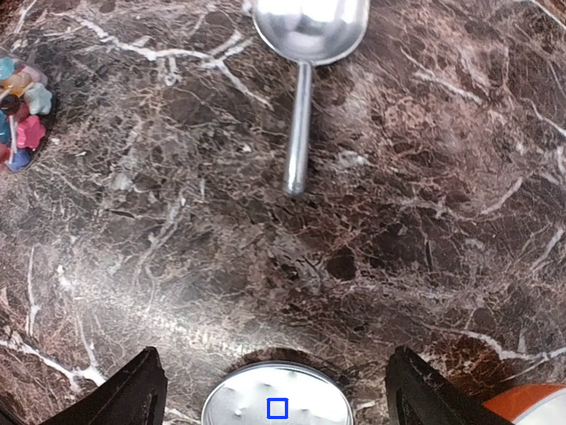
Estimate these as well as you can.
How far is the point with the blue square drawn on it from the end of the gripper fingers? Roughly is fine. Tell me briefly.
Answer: approx 8 centimetres
